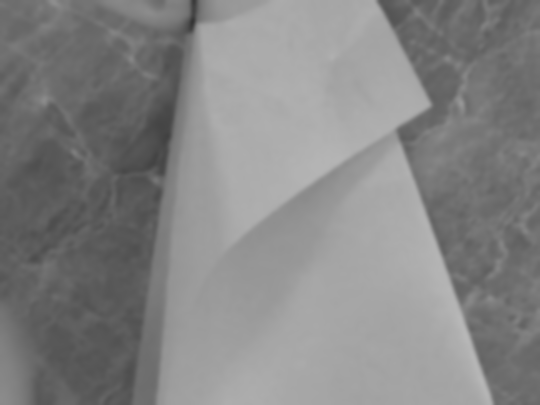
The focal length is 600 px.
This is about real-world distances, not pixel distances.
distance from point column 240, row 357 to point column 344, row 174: 0.047 m
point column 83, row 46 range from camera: 0.127 m
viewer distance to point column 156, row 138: 0.130 m
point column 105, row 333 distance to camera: 0.140 m
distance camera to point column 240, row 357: 0.137 m
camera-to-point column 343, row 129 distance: 0.127 m
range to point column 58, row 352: 0.142 m
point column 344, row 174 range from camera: 0.129 m
